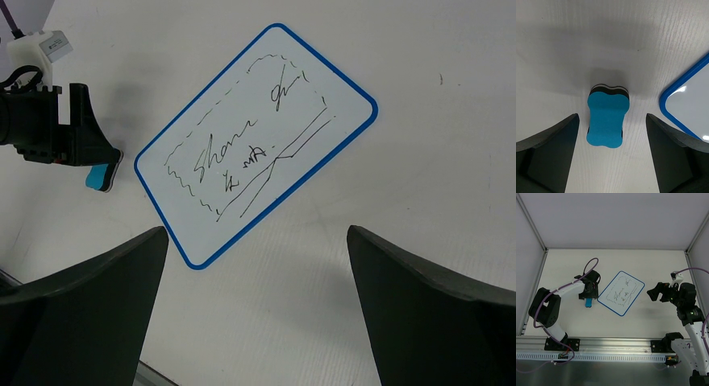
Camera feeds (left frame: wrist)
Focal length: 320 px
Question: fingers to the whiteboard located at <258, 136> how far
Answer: roughly 0.266 meters

